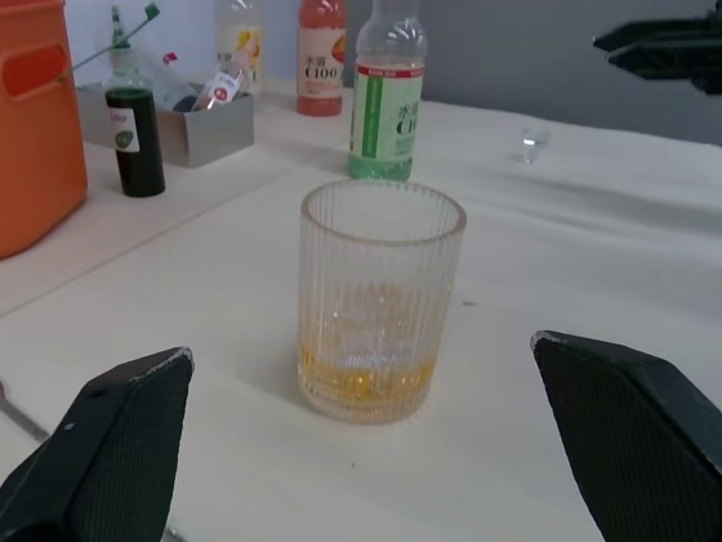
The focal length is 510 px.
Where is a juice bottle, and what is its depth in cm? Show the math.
Pixel: (321, 35)
Opposite edges: (298, 57), (344, 58)
Size in the image = √((344 − 298)² + (58 − 57)²) = 46 px
Real size ≈ 6.0 cm
Distance from the camera = focal length × real size / size in the image = 510 × 6.0 / 46 = 66.5 cm
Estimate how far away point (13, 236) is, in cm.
34.4
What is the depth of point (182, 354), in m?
0.097
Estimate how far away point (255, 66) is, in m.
0.651
